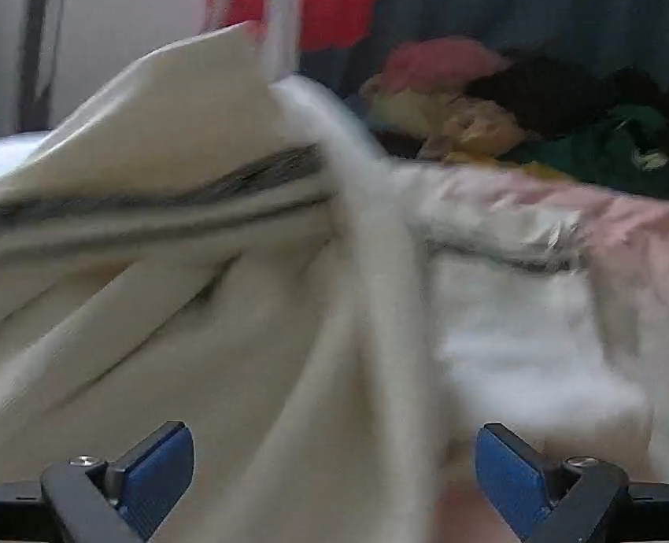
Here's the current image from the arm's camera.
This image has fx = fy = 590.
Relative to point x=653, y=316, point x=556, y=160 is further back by 77 centimeters.
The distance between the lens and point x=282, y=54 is 106 centimeters.
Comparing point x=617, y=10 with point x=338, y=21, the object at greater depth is point x=617, y=10.
